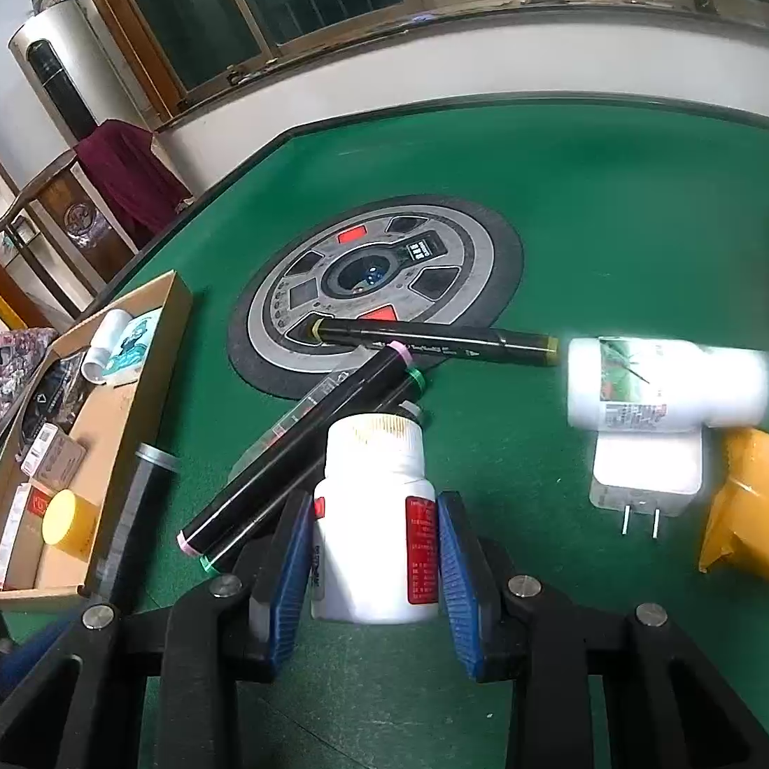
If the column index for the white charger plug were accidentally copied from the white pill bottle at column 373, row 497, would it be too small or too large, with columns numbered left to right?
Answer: too small
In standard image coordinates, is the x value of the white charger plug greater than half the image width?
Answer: yes
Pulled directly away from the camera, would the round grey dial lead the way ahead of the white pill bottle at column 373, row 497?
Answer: yes
